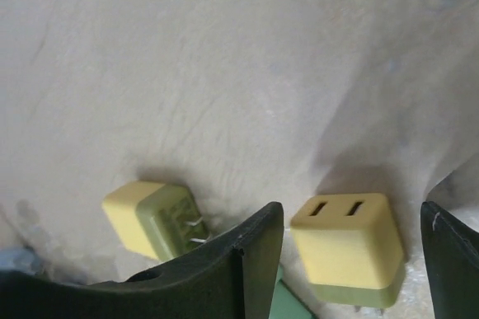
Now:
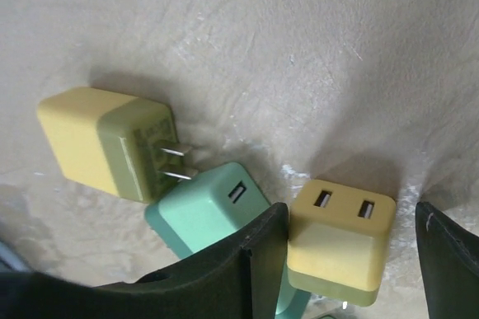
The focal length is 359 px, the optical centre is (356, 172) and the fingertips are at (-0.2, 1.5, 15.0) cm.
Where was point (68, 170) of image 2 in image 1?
[127, 243]
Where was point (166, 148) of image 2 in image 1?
[187, 221]
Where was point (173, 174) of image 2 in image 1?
[197, 239]
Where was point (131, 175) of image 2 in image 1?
[162, 244]
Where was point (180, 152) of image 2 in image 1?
[195, 222]
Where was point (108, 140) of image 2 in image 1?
[143, 219]
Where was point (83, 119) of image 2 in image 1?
[127, 205]
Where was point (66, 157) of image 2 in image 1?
[123, 234]
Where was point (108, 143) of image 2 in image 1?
[144, 221]
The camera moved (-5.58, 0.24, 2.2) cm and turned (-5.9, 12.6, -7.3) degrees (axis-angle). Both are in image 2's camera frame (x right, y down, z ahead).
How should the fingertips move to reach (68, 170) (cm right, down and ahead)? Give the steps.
In image 1: (127, 243)
Lens distortion: small
Without the rotation = (127, 243) rotated by (5.9, -12.6, 7.3) degrees = (-7, 175)
Disparity in x = -7 − 68 = -75 px
Pixels from centre = -7 − 356 = -363 px
Depth = (focal length × move right − pixels from centre × move ahead) ÷ disparity = (359 × (-5.58) − (-363) × 2.2) ÷ (-75) = (-2003.22 − (-798.6)) ÷ (-75) = -1204.62 ÷ (-75) = 16.1 cm
Right of the camera ≈ -13.1 cm
Down from the camera ≈ -0.1 cm
Offset = (right, down, depth) − fingertips = (-13.1, -0.1, 16.1) − (-0.2, 1.5, 15.0) = (-12.9, -1.6, 1.1) cm
Is that point where the fingertips would close? no
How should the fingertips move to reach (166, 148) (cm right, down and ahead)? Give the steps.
In image 1: (187, 221)
Lens distortion: small
Without the rotation = (187, 221) rotated by (5.9, -12.6, 7.3) degrees = (76, 158)
Disparity in x = 76 − 166 = -90 px
Pixels from centre = 76 − 356 = -280 px
Depth = (focal length × move right − pixels from centre × move ahead) ÷ disparity = (359 × (-5.58) − (-280) × 2.2) ÷ (-90) = (-2003.22 − (-616)) ÷ (-90) = -1387.22 ÷ (-90) = 15.4 cm
Right of the camera = (x − centre x) × depth ÷ focal length = (166 − 356) × 15.4 ÷ 359 = -8.2 cm
Down from the camera = (y − centre y) × depth ÷ focal length = (148 − 172) × 15.4 ÷ 359 = -1.0 cm
Offset = (right, down, depth) − fingertips = (-8.2, -1.0, 15.4) − (-0.2, 1.5, 15.0) = (-8.0, -2.5, 0.4) cm
Is that point where the fingertips would close? no
